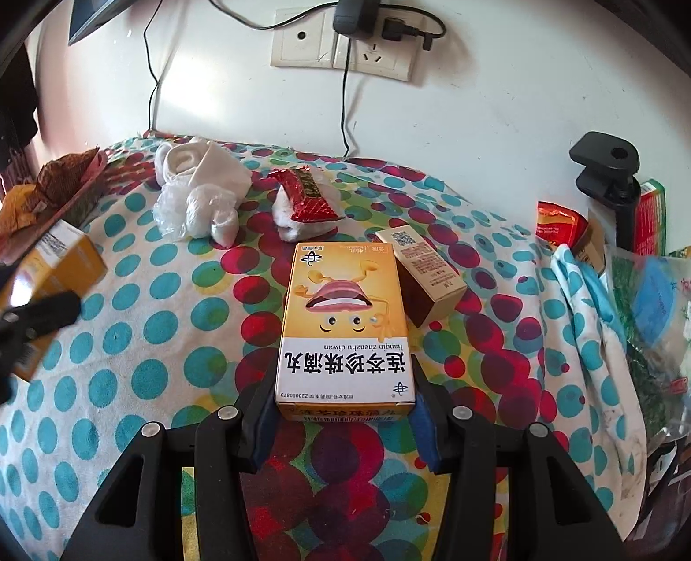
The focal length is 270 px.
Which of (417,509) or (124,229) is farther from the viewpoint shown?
(124,229)

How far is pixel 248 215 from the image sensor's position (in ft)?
0.709

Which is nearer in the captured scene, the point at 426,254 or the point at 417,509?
the point at 417,509

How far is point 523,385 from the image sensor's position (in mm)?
128

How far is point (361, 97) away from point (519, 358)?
298mm

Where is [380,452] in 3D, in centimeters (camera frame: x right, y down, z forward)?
(1.6, 7.9, 10.6)

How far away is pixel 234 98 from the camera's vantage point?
0.297m

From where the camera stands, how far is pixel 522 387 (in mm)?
127

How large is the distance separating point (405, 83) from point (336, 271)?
0.796ft

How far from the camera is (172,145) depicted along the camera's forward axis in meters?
0.207

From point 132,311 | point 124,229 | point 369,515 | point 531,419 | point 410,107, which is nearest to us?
point 369,515

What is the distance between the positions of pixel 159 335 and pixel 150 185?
0.640 feet

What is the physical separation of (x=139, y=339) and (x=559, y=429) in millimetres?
270

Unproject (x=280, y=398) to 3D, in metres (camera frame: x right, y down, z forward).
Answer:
(-0.023, 0.042, 0.087)

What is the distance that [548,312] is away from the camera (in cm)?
18.2

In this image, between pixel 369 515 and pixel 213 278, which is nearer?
pixel 369 515

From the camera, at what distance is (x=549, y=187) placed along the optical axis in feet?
0.783

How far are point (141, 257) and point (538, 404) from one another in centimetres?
29.2

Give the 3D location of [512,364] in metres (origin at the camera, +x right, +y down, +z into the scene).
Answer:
(0.106, 0.052, 0.142)

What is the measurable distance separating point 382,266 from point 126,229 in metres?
0.235

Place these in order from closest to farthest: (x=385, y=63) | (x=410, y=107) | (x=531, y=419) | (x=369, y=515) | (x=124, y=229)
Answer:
(x=369, y=515), (x=531, y=419), (x=124, y=229), (x=385, y=63), (x=410, y=107)

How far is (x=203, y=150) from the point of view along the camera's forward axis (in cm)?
17.6

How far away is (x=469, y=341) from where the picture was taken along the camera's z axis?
0.155 meters
